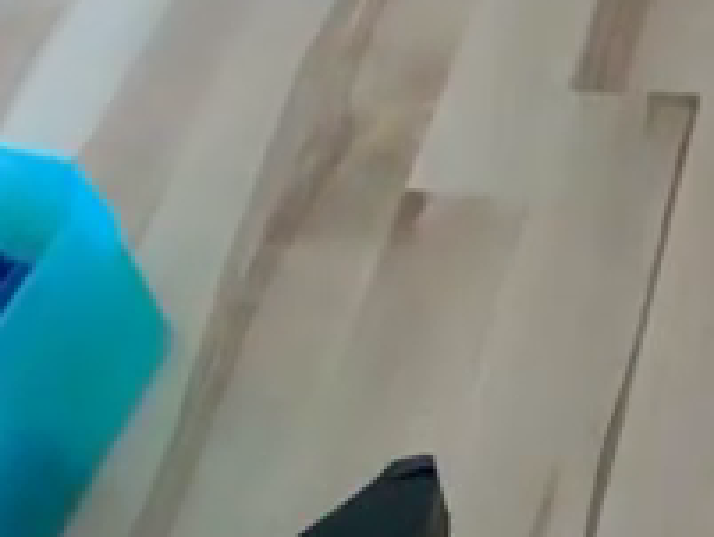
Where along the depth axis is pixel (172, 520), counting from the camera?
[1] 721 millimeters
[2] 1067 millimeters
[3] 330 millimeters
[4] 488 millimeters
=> 3
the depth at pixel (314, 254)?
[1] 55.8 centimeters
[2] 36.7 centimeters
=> 2
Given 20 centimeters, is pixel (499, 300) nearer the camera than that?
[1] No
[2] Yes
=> 1
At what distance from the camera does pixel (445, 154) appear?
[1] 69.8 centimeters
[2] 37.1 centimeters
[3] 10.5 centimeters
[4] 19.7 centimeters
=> 2
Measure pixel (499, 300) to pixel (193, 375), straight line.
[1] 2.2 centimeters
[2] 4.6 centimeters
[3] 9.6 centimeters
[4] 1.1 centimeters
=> 3
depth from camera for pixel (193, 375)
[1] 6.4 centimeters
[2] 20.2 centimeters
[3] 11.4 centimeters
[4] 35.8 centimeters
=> 4
